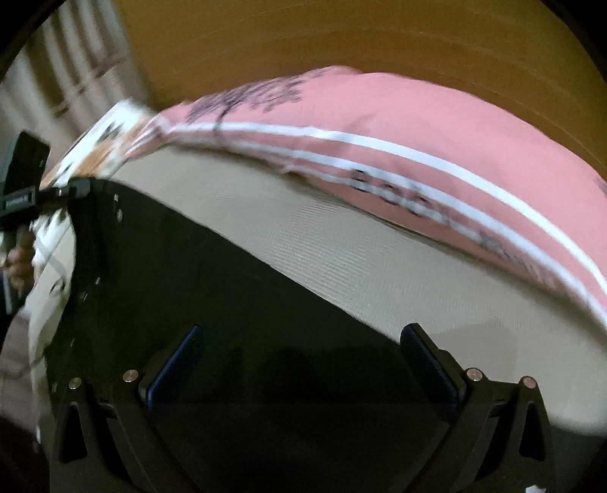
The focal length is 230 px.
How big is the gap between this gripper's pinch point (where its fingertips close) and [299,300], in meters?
0.05

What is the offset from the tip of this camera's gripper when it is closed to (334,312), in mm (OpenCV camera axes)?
(23, 4, 42)

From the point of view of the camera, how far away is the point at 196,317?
7.38 inches

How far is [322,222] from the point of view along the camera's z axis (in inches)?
8.56

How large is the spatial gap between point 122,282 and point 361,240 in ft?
0.91

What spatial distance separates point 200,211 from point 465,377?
0.942 feet

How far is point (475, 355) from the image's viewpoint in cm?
13.0

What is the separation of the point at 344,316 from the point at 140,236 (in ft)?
0.91

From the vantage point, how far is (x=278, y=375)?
0.499ft

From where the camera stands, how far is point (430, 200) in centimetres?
15.0

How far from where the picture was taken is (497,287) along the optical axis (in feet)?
0.49

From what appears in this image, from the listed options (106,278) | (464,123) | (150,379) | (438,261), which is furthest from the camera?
(106,278)

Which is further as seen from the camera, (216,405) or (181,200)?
(181,200)

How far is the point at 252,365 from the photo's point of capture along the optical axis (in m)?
0.16

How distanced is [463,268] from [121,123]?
867 millimetres

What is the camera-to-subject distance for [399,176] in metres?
0.16

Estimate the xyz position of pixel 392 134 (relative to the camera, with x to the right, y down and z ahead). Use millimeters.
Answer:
(67, -94, 149)

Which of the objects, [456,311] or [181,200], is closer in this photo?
[456,311]

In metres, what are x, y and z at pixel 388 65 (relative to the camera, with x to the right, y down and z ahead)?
(0.117, -0.265, 0.223)

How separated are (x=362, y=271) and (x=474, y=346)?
11.2 cm

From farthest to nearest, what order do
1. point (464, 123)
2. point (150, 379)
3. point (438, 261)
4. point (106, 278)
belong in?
point (106, 278) > point (438, 261) > point (464, 123) > point (150, 379)

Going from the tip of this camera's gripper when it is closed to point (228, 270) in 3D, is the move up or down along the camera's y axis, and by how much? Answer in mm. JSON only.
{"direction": "up", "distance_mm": 25}

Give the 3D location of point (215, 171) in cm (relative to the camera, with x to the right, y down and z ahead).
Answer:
(-12.1, -12.1, 29.7)

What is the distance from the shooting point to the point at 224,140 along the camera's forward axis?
0.854ft

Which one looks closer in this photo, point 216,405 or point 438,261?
point 216,405

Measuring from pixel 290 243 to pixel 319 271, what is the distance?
0.04m

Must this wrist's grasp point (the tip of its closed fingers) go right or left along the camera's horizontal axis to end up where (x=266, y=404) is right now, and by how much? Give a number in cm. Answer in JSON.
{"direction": "left", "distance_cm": 2.6}
